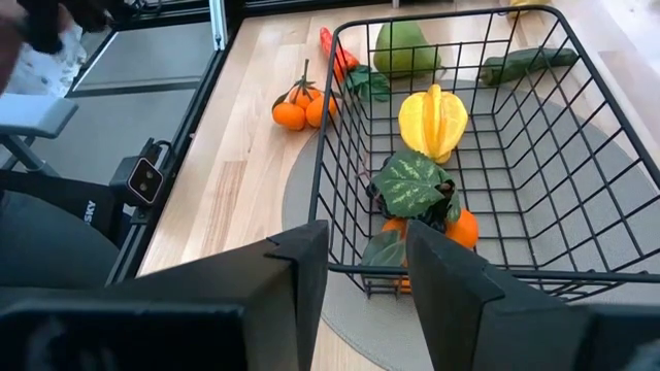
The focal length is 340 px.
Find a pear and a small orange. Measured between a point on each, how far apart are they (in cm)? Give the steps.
Pear: pixel (404, 30), depth ≈ 41.8 cm
Small orange: pixel (287, 112), depth ≈ 41.7 cm
Offset across the image ≈ 17.9 cm
Depth offset = 41.8 − 41.7 = 0.1 cm
Distance = √(offset across the image² + depth offset²) = √(17.9² + 0.1²) = 17.9 cm
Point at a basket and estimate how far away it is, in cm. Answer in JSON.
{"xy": [555, 251], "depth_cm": 29.5}
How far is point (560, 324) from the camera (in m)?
0.041
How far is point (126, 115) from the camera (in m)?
1.747
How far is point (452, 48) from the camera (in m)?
0.498
